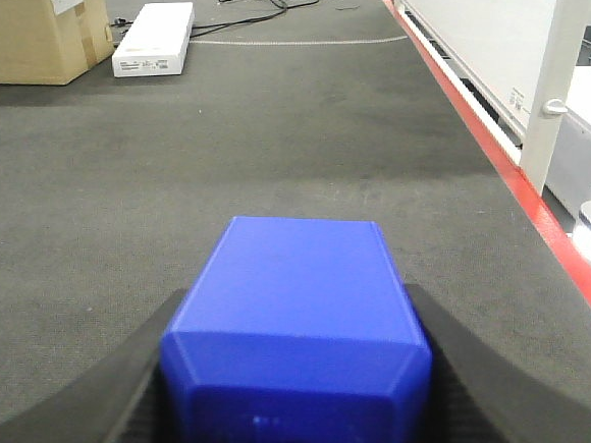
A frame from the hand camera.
Which is nearer to us in this shot, the blue box at x=297, y=352 or the surface at x=459, y=192?
A. the blue box at x=297, y=352
B. the surface at x=459, y=192
=> A.
The surface at x=196, y=185 is how far from the camera?
A. 1015 mm
B. 674 mm
C. 448 mm
=> B.
Can you estimate how far the surface at x=490, y=100 is from the blue box at x=297, y=352?
A. 3599 mm
B. 861 mm
C. 1760 mm
=> B.
